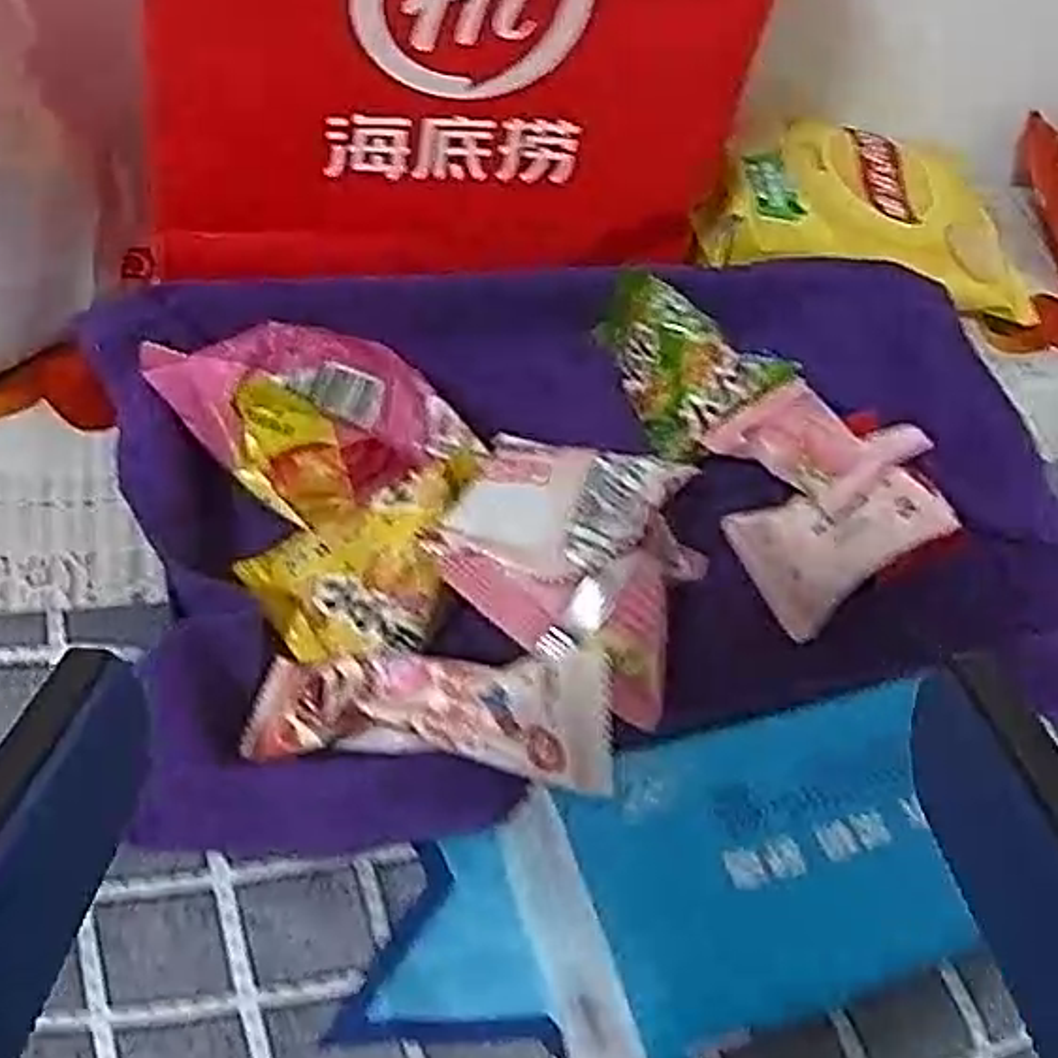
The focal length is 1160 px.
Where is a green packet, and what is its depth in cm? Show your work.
Location: (680, 371)
Edge pixels: (642, 428), (712, 321)
Size in the image = √((712 - 642)² + (428 - 321)²) = 128 px
True size ≈ 5.0 cm
Distance = focal length × true size / size in the image = 1160 × 5.0 / 128 = 45.3 cm
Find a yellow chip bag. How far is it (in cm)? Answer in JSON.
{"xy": [827, 194], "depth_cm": 54.0}
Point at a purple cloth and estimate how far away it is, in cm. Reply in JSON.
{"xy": [503, 347], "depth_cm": 47.1}
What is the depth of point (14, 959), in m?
0.076
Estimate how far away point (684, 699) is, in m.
0.373
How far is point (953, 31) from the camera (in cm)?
60.0
